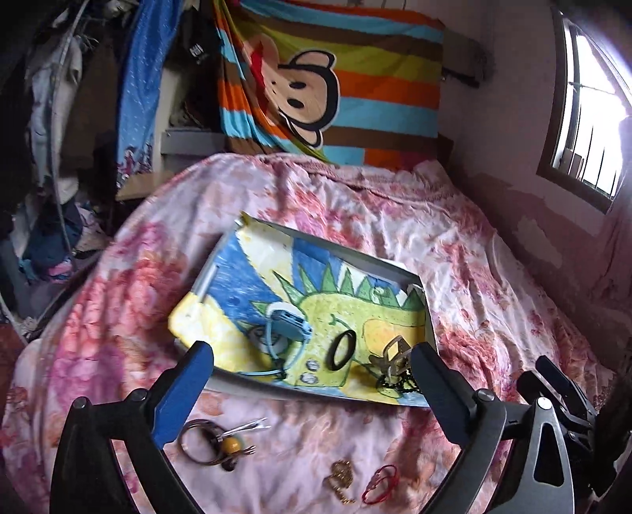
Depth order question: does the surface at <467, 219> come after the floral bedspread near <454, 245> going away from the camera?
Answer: yep
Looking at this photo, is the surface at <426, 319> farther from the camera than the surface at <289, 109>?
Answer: nope
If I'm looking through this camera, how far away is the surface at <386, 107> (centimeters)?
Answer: 126.3
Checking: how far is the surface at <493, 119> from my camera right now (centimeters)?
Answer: 107.2
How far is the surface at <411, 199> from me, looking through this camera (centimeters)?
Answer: 117.8
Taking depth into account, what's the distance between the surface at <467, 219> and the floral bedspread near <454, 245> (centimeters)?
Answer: 44.3
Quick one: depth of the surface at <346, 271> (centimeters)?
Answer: 42.1
